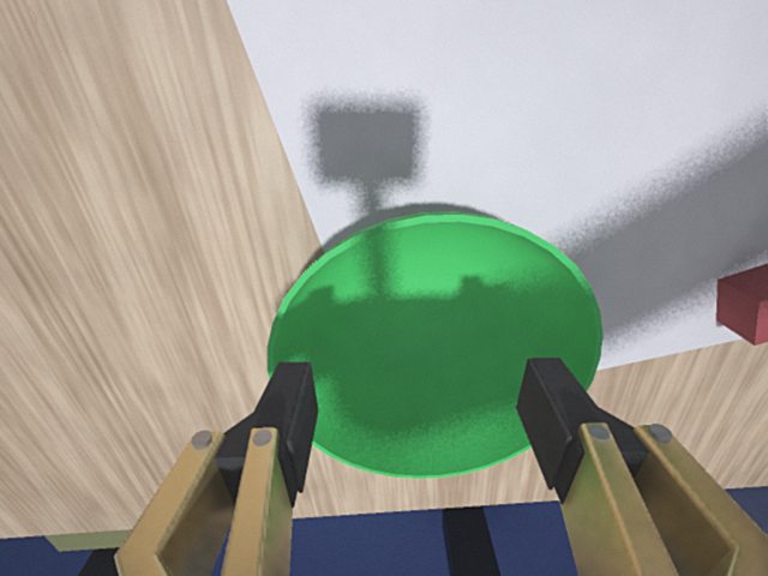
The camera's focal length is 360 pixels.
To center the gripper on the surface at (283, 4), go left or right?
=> Left
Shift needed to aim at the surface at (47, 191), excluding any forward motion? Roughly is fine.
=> 19 cm left and 4 cm up
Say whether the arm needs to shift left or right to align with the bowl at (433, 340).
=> Right
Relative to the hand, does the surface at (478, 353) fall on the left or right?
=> Right
